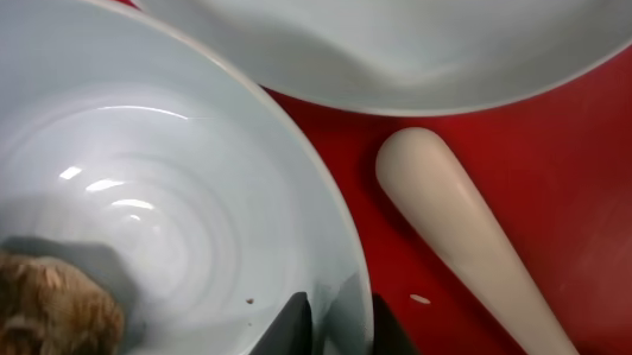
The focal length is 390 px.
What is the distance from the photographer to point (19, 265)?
10.4 cm

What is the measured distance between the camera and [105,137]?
105 millimetres

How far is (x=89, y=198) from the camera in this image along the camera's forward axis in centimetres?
10.9

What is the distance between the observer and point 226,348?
4.53 inches

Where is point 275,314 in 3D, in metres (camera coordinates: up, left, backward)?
(-0.039, 0.011, -0.110)

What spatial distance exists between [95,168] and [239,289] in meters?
0.051

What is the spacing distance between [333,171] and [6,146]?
0.284ft

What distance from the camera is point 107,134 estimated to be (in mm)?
105

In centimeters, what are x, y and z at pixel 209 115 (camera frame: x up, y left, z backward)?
(1.6, 2.7, -10.0)

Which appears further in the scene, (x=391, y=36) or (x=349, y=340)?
(x=391, y=36)

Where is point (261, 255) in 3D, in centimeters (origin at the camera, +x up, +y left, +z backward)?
(-2.2, 1.5, -10.8)

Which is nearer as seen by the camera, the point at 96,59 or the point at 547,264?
the point at 96,59

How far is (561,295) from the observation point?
0.407 feet

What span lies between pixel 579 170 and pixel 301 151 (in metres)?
0.093

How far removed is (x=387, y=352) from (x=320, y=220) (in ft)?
0.121

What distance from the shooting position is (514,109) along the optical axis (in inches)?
4.52

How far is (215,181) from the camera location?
0.348ft

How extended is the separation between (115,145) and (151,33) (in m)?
0.036

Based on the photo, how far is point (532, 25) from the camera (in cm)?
10.9

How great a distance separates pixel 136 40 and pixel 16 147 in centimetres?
4.9
